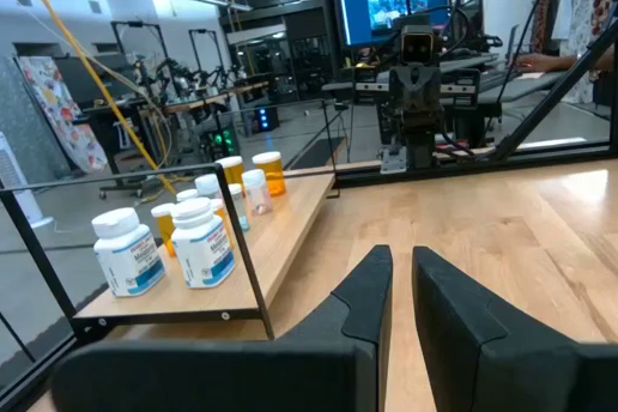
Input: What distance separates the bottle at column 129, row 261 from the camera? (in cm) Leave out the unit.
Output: 38.2
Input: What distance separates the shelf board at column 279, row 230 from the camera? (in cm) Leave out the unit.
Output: 50.6
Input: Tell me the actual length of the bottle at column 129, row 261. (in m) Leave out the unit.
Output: 0.088
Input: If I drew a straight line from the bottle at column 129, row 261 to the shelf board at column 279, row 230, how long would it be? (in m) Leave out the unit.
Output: 0.175
